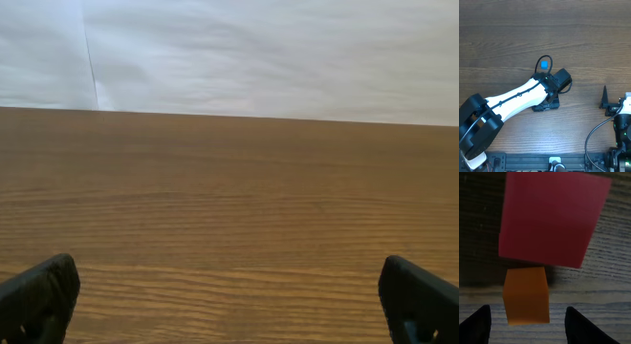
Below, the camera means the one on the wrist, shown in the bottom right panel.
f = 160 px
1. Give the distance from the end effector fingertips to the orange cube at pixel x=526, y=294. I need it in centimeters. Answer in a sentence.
The Euclidean distance from the gripper fingertips to the orange cube at pixel x=526, y=294 is 2.0cm.
